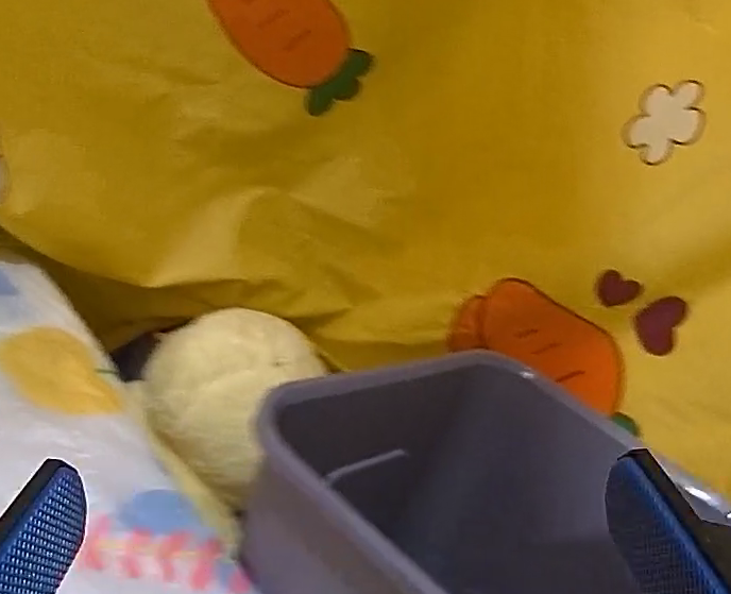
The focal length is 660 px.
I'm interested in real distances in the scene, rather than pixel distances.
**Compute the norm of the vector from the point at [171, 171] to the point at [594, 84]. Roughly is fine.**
13in.

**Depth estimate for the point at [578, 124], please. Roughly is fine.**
19in.

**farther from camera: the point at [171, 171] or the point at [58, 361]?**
The point at [171, 171].

